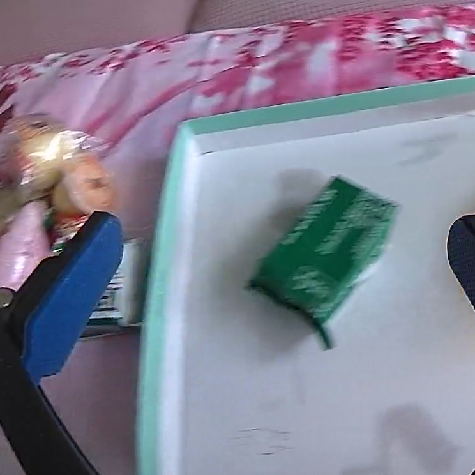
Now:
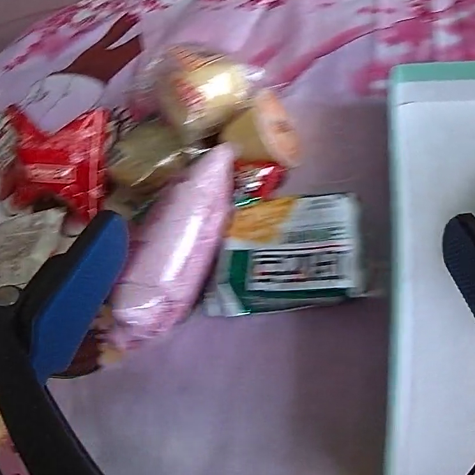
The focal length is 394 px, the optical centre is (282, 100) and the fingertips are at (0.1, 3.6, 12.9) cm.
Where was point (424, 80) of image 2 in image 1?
[217, 131]
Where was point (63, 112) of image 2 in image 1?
out of view
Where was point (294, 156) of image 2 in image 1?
[108, 208]
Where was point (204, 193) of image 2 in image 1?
[21, 242]
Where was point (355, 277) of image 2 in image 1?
[124, 309]
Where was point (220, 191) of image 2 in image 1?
[33, 241]
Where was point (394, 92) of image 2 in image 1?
[179, 147]
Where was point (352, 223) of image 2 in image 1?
[127, 264]
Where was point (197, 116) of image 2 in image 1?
[29, 179]
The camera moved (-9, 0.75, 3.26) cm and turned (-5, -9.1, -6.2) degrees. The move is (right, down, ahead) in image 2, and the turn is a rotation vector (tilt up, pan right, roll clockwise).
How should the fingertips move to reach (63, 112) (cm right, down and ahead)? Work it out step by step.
In image 1: out of view, so can't triangulate
Depth by eye ≈ 29.2 cm
Right of the camera ≈ -18.2 cm
Down from the camera ≈ 1.0 cm
From the fingertips = (right, down, depth) − fingertips = (-18.2, 1.0, 29.2) − (0.1, 3.6, 12.9) = (-18.3, -2.6, 16.3) cm
Would the fingertips close on that exact spot? no
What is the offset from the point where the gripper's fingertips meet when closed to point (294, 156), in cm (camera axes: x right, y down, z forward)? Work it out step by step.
In image 1: (108, 208)
Lens distortion: too large to triangulate
Depth by eye ≈ 22.8 cm
Right of the camera = (x − centre x) × depth / focal length = (294 − 282) × 22.8 / 394 = 0.7 cm
Down from the camera = (y − centre y) × depth / focal length = (156 − 100) × 22.8 / 394 = 3.2 cm
From the fingertips = (right, down, depth) − fingertips = (0.7, 3.2, 22.8) − (0.1, 3.6, 12.9) = (0.6, -0.4, 9.9) cm
Would the fingertips close on that exact spot? no
